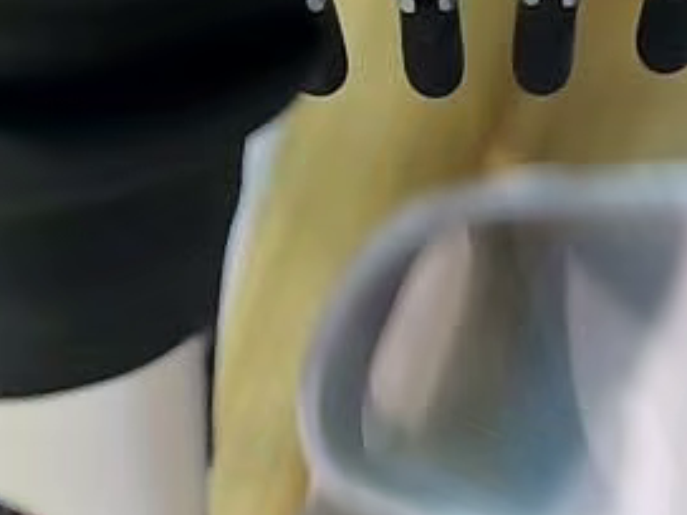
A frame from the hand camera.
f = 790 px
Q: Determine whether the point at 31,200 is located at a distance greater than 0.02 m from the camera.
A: yes
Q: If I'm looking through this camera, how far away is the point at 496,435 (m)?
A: 0.178 m
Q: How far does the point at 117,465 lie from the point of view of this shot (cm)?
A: 7.0 cm
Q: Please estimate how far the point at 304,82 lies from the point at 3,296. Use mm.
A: 26 mm
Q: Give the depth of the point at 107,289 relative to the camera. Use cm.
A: 5.7 cm
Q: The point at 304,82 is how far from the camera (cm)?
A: 6.0 cm
